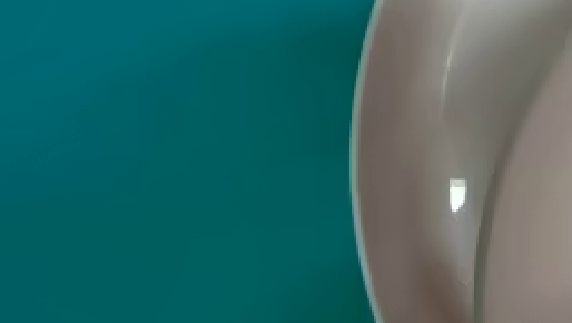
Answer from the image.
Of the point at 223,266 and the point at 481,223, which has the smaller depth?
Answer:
point at 481,223
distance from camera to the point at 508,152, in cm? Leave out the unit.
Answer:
13.7
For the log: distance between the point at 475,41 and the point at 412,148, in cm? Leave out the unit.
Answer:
2.5
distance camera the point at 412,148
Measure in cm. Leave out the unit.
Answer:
13.9
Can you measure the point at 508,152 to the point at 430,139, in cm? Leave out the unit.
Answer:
1.6
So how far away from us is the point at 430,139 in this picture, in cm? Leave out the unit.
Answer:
14.1
